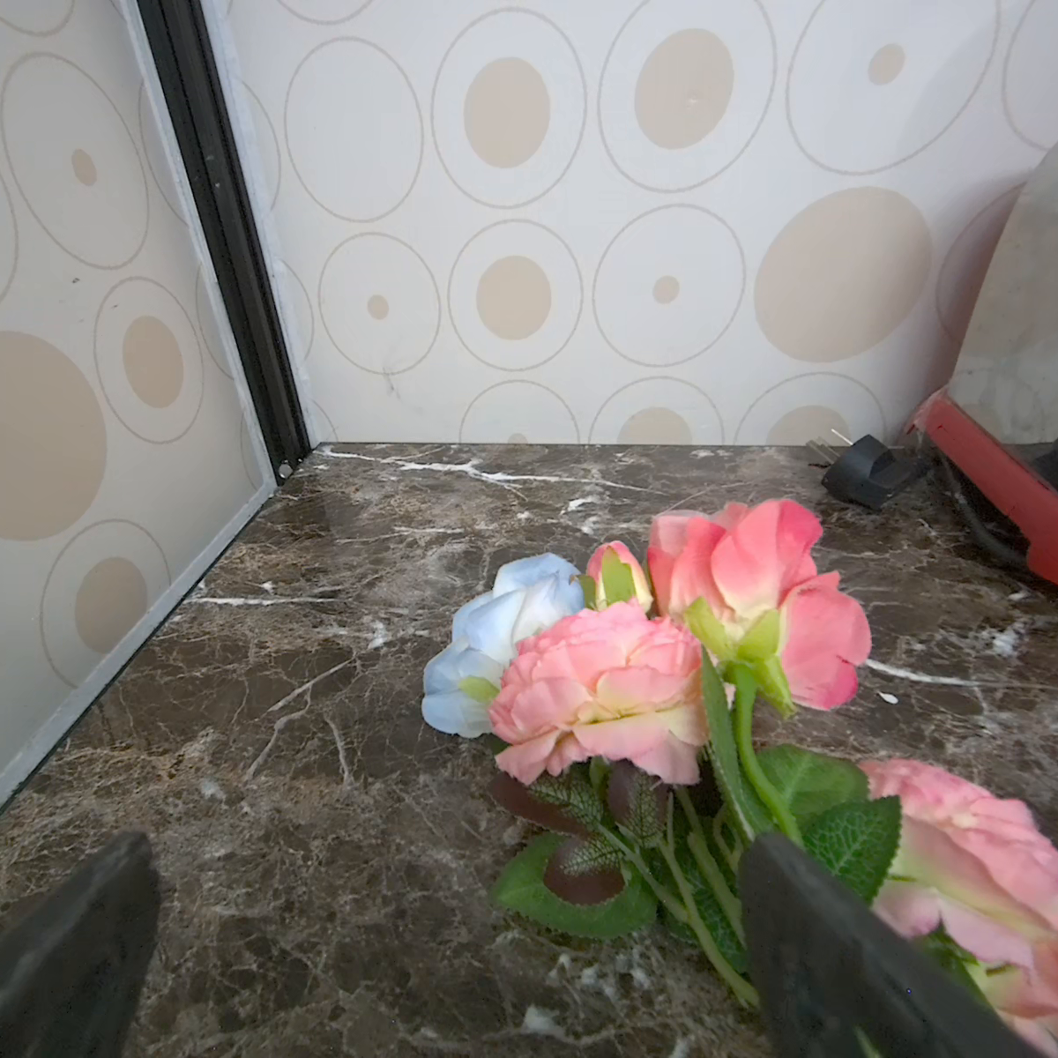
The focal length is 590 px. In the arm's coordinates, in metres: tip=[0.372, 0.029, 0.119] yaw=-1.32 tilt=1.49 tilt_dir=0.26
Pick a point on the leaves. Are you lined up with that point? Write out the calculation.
Leaves: at (834, 822)
Going straight down, the gripper lands: below the image
Gap right in the image ~ 0.099 m
Gap up in the image ~ 0.045 m
Image right, in the arm's axes = (cos(yaw), sin(yaw)) = (cos(-1.32), sin(-1.32)) = (0.248, -0.969)
Image up, in the arm's axes = (-sin(yaw), cos(yaw)) = (0.969, 0.248)
Move = gap right * image right + gap up * image up = 0.099 * (0.248, -0.969) + 0.045 * (0.969, 0.248) = (0.068, -0.085) m
New position = tip + move = (0.372, 0.029) + (0.068, -0.085) = (0.440, -0.056) m
Length of the move = sqrt(0.068**2 + (-0.085)**2) = 0.109 m
Lined up (within 0.02 m)? 0.109 >= 0.02, so no
